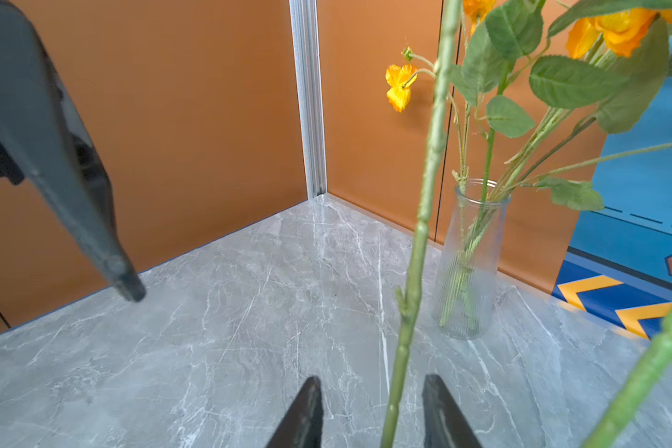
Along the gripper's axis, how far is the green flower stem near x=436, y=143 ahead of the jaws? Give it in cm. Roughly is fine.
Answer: 4 centimetres
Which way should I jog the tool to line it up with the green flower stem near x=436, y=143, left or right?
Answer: right
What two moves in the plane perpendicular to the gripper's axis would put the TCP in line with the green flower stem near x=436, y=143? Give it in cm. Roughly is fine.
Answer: right: 2 centimetres; up: 6 centimetres
